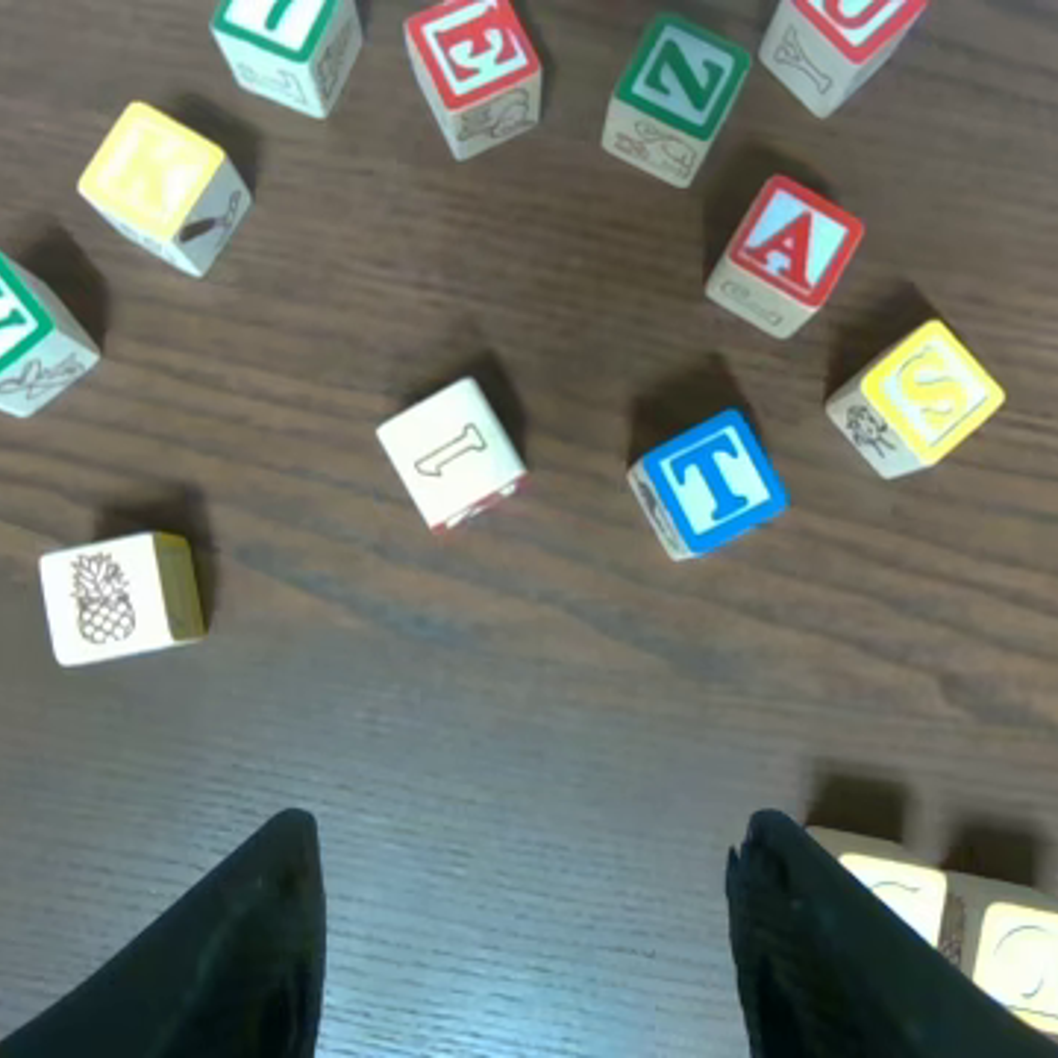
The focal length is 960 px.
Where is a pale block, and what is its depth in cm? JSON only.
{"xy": [445, 442], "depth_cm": 25.2}
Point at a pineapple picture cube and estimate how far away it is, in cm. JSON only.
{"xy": [119, 583], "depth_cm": 24.7}
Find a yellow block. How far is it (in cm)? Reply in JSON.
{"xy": [151, 171], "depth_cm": 25.6}
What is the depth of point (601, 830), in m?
0.28
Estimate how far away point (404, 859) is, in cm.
27.3
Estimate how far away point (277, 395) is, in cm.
28.3
